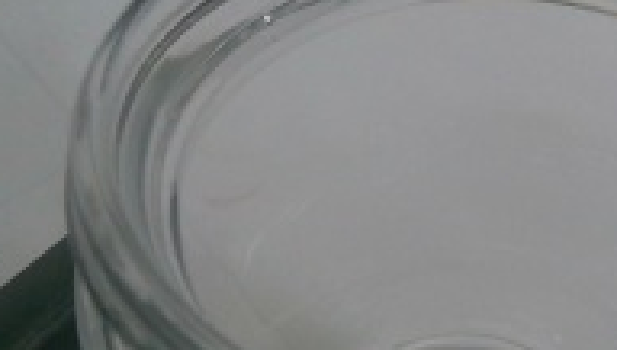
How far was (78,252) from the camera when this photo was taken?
0.264 feet

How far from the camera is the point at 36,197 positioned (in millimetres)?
277

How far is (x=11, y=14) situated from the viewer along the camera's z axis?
0.37 meters

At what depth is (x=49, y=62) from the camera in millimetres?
337

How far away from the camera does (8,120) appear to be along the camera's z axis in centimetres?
31.2

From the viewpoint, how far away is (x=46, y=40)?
0.35m

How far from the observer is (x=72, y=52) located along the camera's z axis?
0.34 m
